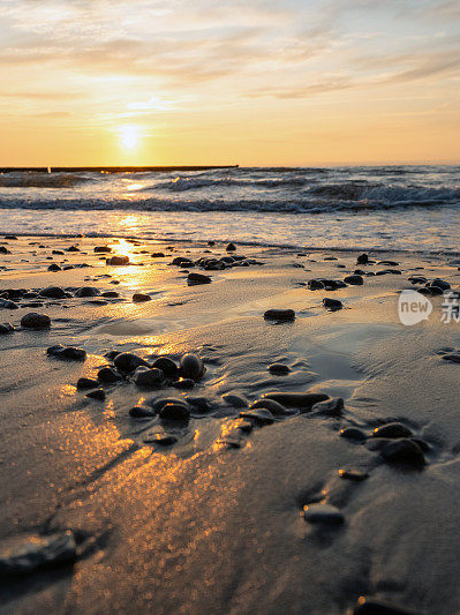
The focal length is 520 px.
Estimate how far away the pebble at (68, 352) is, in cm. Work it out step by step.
Edges: (45, 351), (86, 354)
Actual size ~ 24.5 cm
Size in the image = sqrt((86 - 45)**2 + (354 - 351)**2) = 41 px
Distance from the camera = focal length * actual size / size in the image = 520 * 24.5 / 41 = 310.7 cm
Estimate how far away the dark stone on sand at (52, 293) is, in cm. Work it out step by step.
Edges: (38, 294), (69, 294)
Actual size ~ 28.0 cm
Size in the image = 69 - 38 = 31 px
Distance from the camera = focal length * actual size / size in the image = 520 * 28.0 / 31 = 469.7 cm
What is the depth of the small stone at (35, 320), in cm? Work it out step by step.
Edges: (19, 320), (51, 322)
Actual size ~ 22.9 cm
Size in the image = sqrt((51 - 19)**2 + (322 - 320)**2) = 32 px
Distance from the camera = focal length * actual size / size in the image = 520 * 22.9 / 32 = 372.1 cm
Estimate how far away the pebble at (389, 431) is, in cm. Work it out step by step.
Edges: (370, 433), (413, 433)
Actual size ~ 17.5 cm
Size in the image = 413 - 370 = 43 px
Distance from the camera = focal length * actual size / size in the image = 520 * 17.5 / 43 = 211.6 cm
